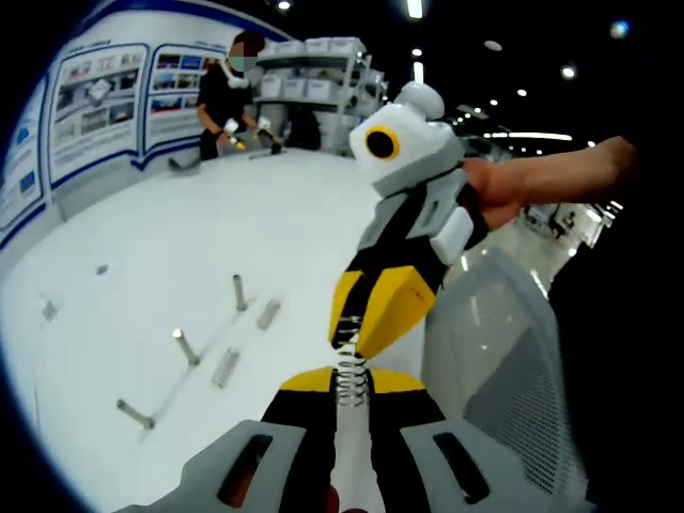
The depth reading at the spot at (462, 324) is 30.2 cm.
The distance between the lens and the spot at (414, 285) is 10.6 cm.
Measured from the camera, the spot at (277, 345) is 26.2 cm away.
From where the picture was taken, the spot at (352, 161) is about 148.3 cm away.
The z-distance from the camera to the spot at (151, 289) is 27.2 cm.
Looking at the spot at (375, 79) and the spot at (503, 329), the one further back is the spot at (375, 79).
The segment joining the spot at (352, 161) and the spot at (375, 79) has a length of 215.7 cm.
